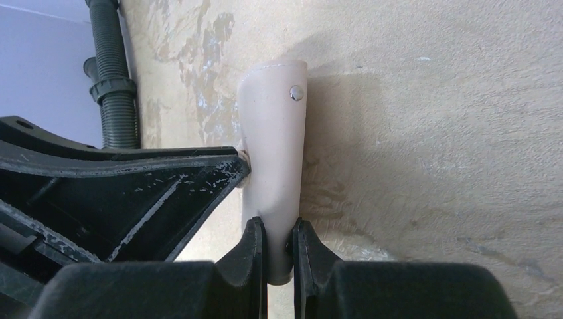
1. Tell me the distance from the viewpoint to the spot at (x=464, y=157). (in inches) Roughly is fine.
4 inches
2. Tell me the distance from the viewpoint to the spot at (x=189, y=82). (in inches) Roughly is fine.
12 inches
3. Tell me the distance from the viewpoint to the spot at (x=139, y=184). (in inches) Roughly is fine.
5 inches
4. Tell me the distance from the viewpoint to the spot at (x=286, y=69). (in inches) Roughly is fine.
5 inches
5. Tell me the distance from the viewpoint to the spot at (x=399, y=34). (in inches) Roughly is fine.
5 inches
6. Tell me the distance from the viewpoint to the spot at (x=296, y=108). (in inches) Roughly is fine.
5 inches
